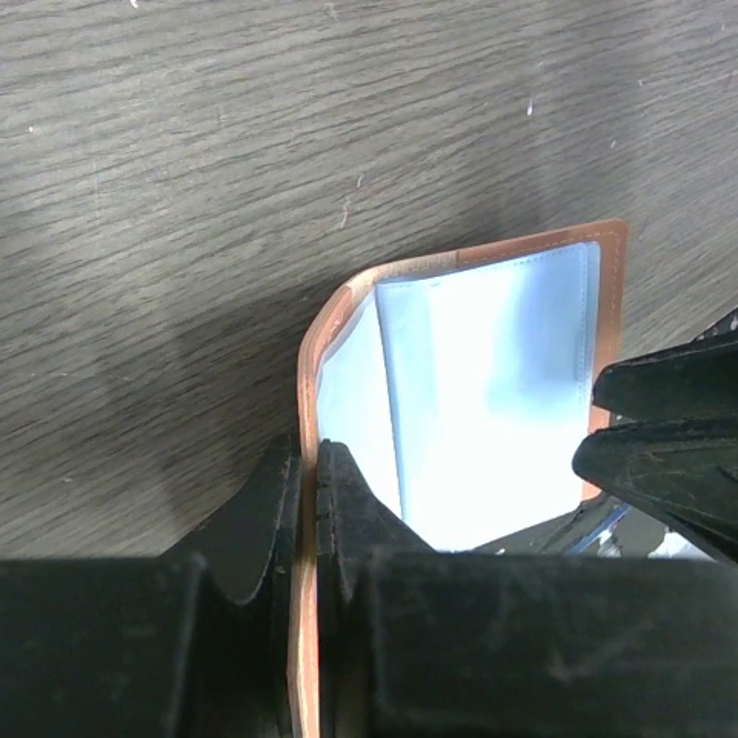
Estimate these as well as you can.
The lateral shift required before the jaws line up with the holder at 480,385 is 5.3 centimeters to the right.
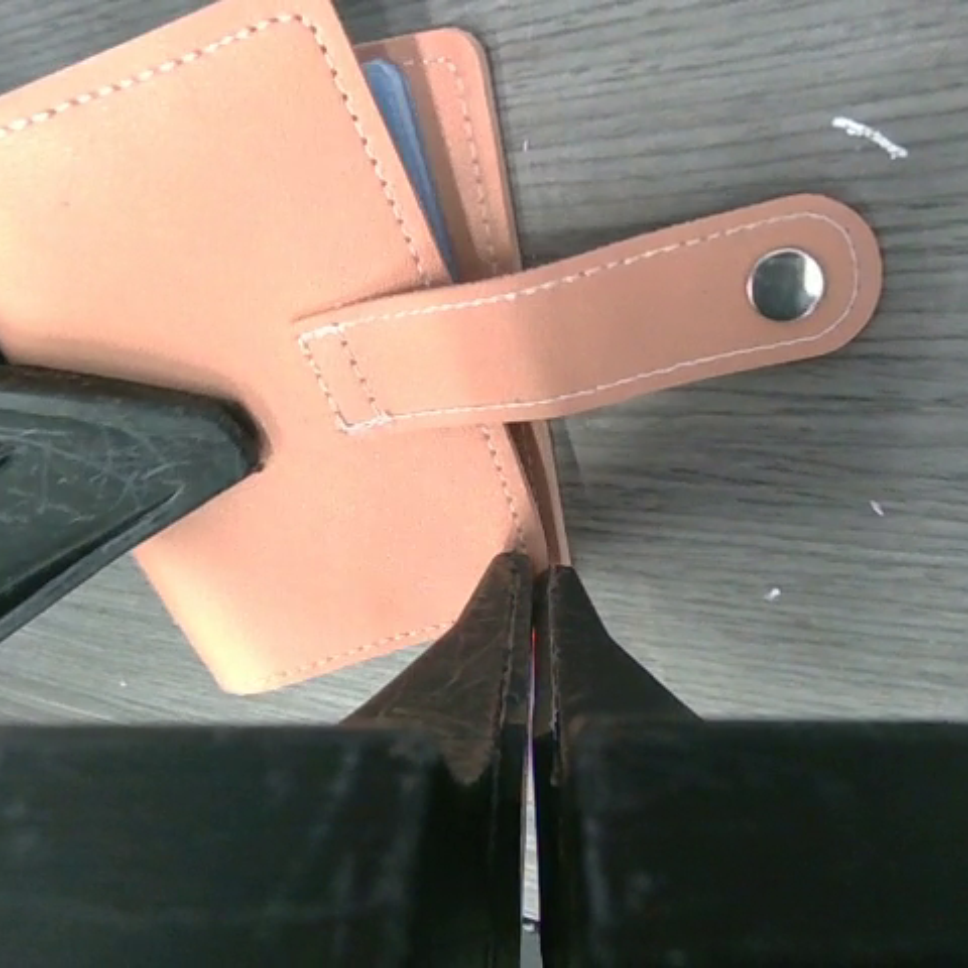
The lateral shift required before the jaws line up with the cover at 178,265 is 5.1 centimeters to the left.
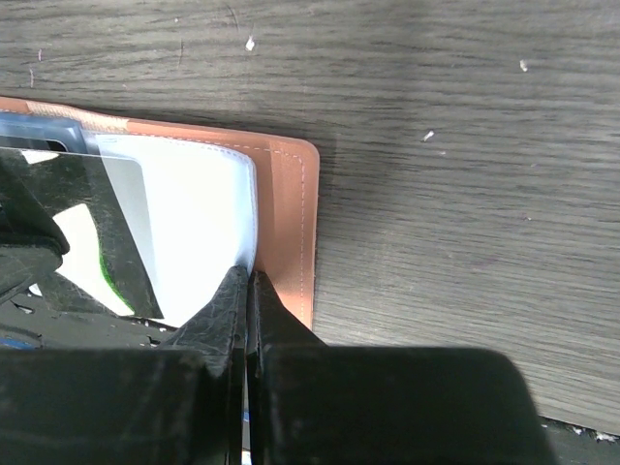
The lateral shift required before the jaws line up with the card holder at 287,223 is 1.2 centimeters to the right.
